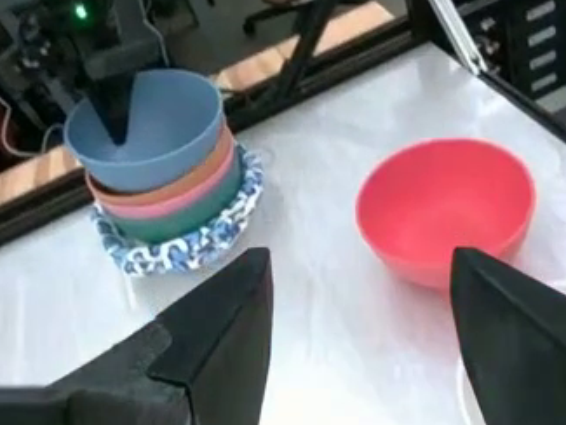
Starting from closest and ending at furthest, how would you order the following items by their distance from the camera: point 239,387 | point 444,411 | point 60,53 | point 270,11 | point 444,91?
point 239,387
point 444,411
point 60,53
point 444,91
point 270,11

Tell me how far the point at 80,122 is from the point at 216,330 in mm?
542

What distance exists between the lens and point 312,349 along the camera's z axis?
1.664 feet

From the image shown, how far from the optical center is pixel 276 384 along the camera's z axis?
1.623 ft

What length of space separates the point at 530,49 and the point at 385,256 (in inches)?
21.49

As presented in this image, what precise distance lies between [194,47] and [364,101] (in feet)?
6.997

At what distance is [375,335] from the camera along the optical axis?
1.628 ft

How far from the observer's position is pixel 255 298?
3.44 inches

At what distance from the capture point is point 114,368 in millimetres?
64

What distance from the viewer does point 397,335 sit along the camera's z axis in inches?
19.22

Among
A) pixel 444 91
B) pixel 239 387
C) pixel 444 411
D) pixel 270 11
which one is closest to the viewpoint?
pixel 239 387

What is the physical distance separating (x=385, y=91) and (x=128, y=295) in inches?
16.79

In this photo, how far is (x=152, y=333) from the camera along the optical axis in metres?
0.073

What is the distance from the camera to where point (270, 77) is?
0.821 metres

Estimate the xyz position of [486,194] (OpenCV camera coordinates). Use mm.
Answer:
(192, -17, 522)

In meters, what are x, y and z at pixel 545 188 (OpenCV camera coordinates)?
(0.261, -0.023, 0.546)

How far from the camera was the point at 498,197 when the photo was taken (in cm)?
51.0

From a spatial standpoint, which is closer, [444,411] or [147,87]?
[444,411]

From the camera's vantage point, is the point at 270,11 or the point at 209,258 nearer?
the point at 209,258

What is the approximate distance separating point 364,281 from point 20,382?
361 mm

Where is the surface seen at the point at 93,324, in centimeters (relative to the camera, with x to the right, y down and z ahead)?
(-20.0, 11.8, 61.5)

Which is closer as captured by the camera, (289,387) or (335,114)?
(289,387)

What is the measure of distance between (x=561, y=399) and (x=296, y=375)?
1.449 feet
